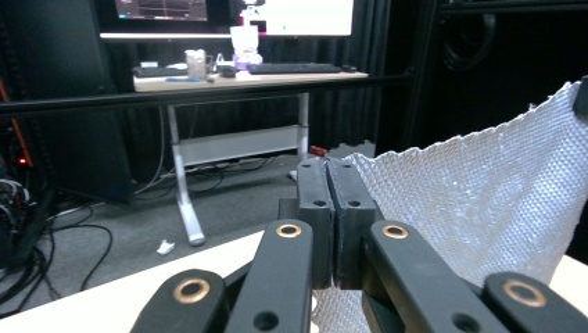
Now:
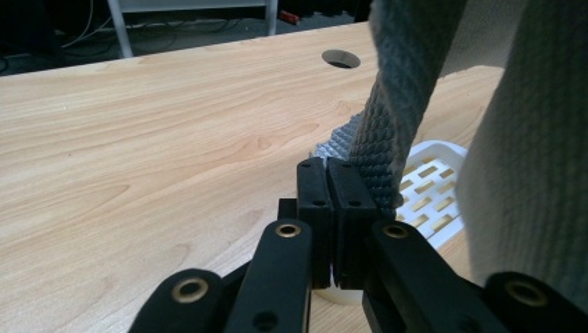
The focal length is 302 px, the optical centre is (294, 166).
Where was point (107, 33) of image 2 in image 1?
[169, 178]
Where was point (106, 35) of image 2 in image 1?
[168, 179]
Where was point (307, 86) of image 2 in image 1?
hidden
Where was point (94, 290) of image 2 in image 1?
out of view
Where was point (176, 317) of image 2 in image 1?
on the gripper
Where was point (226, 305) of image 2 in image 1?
on the gripper
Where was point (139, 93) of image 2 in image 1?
hidden
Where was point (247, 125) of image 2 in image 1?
hidden
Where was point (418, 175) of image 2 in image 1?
out of view
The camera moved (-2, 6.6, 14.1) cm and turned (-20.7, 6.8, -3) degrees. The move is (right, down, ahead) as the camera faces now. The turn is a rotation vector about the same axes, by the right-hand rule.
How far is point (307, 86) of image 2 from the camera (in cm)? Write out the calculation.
Same point in image 1: hidden, so can't triangulate
Depth by eye ≈ 32.3 cm
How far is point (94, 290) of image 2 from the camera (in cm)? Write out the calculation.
Same point in image 1: out of view, so can't triangulate
Depth by eye ≈ 15.7 cm
